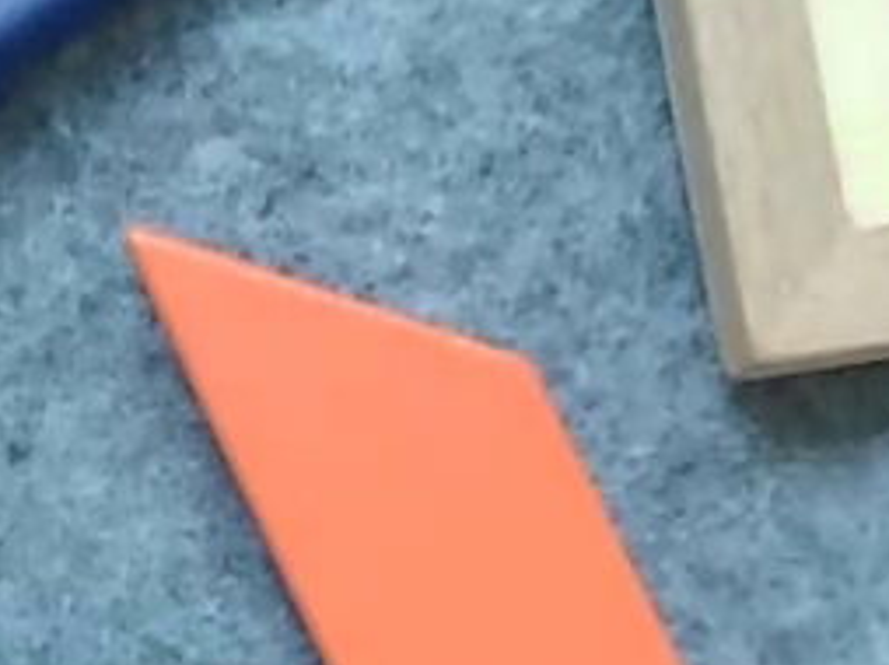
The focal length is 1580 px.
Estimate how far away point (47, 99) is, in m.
0.135
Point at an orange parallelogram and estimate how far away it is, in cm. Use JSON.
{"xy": [463, 561], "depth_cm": 12.3}
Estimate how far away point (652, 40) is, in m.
0.133
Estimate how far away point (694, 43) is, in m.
0.125
